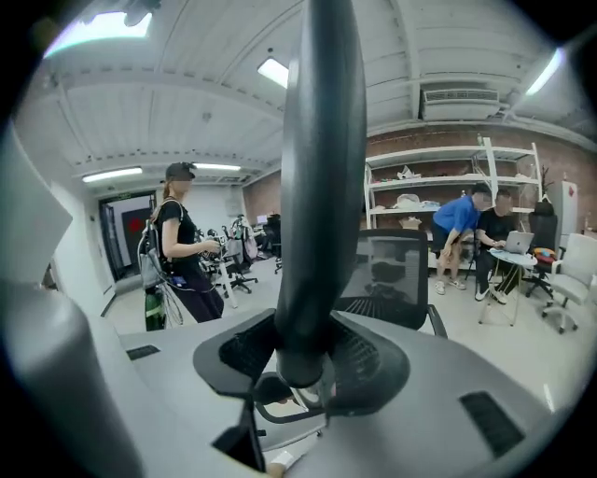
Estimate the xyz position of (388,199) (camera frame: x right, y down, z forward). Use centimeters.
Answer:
(167.9, -85.6, 247.4)

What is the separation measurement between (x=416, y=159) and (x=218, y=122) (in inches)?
137.67

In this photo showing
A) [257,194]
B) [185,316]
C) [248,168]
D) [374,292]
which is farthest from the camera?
[257,194]

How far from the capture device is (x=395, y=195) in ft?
7.791

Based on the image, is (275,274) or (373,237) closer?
(373,237)

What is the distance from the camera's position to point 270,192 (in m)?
4.462

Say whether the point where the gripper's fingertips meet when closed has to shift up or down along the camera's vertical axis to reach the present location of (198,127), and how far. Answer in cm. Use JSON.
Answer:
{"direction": "up", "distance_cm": 209.7}

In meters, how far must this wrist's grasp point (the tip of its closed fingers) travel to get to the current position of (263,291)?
2.378

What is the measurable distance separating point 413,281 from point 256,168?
15.300 ft

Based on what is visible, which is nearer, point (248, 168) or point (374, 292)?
point (374, 292)

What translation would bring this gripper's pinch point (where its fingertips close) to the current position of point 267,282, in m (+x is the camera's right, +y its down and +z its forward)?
(-0.664, 0.694, 2.484)

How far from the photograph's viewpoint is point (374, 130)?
2220 mm

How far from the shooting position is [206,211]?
4.443 meters

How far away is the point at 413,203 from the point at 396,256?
1929 millimetres

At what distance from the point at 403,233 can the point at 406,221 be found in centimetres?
171.7

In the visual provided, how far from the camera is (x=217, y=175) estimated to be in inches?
157.11

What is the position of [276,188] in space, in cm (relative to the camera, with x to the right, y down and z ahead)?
(-82.1, -172.2, 425.0)

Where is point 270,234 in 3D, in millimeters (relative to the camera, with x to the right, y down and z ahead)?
(-712, -177, 3041)

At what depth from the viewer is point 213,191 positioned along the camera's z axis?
4539mm

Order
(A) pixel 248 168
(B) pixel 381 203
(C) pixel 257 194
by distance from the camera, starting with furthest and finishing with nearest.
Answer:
(C) pixel 257 194 → (A) pixel 248 168 → (B) pixel 381 203

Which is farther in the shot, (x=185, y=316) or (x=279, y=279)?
(x=279, y=279)

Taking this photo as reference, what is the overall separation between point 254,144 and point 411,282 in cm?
386.3

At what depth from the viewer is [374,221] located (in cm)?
261.7

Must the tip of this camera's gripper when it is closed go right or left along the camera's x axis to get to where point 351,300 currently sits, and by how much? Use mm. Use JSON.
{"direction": "right", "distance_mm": 252}

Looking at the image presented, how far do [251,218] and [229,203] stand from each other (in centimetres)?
106.2

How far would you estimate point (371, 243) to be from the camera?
0.667m

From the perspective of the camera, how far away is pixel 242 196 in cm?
547.0
